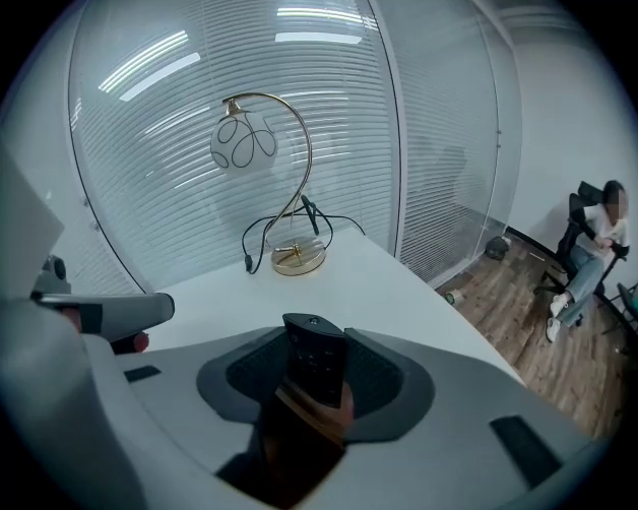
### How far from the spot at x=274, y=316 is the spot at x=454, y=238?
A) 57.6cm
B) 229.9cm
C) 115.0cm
C

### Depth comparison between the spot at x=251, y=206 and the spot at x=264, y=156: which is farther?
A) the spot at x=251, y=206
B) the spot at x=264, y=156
A

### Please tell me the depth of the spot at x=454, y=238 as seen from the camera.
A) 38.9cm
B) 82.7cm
B

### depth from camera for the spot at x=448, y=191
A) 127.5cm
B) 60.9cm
B

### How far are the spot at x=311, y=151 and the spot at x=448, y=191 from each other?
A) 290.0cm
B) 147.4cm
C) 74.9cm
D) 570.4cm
C

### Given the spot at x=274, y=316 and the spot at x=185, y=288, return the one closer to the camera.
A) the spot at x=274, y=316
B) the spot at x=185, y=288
A

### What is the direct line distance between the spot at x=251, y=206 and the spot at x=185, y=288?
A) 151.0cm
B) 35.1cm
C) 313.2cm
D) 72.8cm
B

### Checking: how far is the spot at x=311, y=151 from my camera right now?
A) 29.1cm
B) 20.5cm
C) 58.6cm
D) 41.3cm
A

